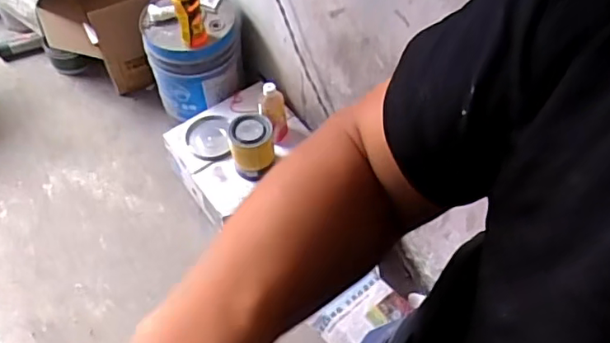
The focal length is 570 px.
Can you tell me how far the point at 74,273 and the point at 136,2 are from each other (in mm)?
742

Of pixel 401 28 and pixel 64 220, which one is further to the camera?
pixel 64 220

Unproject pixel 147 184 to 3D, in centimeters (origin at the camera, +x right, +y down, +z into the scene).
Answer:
(-46.2, 3.7, 165.0)

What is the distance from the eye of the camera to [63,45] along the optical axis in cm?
171.5

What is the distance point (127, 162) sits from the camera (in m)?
1.654

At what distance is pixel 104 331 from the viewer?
138.7 centimetres

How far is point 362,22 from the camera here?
1110 mm

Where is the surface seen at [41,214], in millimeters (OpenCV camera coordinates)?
(-741, 122, 1580)

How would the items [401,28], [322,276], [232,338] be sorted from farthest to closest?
[401,28] > [322,276] > [232,338]

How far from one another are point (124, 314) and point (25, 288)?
27.8cm

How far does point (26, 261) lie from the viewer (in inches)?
58.85

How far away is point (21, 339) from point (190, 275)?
1.285 metres

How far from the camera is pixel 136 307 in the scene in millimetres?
1434

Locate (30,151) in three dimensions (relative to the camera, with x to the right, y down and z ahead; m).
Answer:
(-0.838, -0.062, 1.712)

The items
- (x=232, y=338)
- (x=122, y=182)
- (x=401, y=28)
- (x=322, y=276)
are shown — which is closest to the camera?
(x=232, y=338)

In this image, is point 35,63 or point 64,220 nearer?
point 64,220

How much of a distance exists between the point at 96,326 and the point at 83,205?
35.7cm

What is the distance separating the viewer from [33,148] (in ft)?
5.628

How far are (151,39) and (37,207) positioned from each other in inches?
22.83

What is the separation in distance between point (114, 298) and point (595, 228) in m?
1.394

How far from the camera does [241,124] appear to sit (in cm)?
138.0

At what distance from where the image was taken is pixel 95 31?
1623 millimetres
